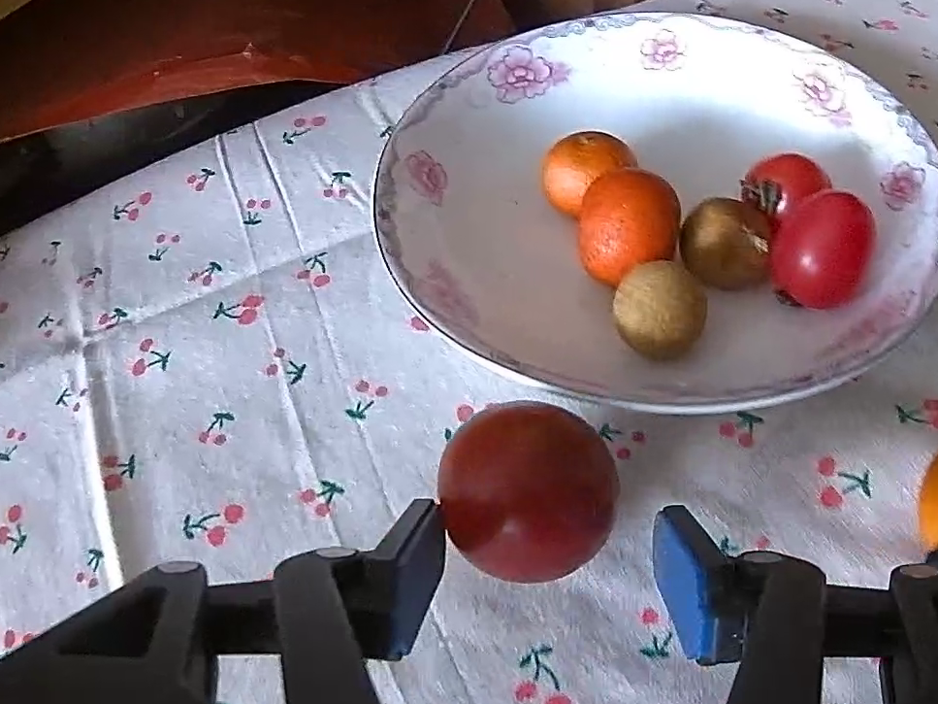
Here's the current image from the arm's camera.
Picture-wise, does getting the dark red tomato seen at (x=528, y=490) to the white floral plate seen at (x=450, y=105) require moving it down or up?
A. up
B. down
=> A.
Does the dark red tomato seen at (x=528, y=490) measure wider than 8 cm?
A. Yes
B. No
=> B.
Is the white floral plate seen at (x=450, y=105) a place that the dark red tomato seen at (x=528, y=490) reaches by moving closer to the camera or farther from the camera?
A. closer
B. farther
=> B.
